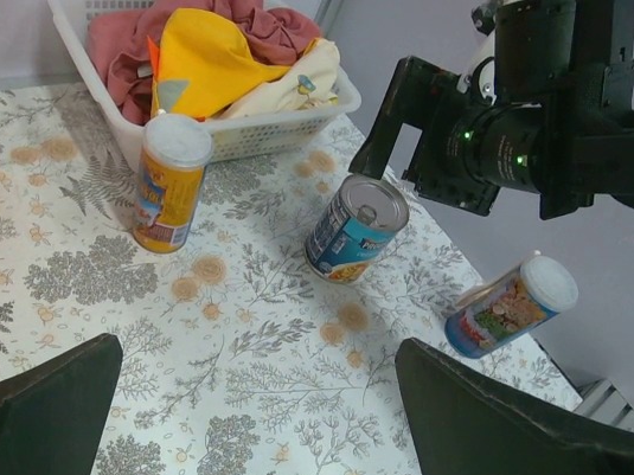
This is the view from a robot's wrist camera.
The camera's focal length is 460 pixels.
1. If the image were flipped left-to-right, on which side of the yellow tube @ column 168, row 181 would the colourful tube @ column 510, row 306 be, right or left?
left
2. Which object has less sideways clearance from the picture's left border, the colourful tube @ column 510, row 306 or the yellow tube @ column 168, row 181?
the yellow tube
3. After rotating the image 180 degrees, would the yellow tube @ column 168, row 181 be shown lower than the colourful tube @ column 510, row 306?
yes
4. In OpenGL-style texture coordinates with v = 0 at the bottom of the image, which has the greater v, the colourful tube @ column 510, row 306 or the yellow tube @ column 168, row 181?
the yellow tube
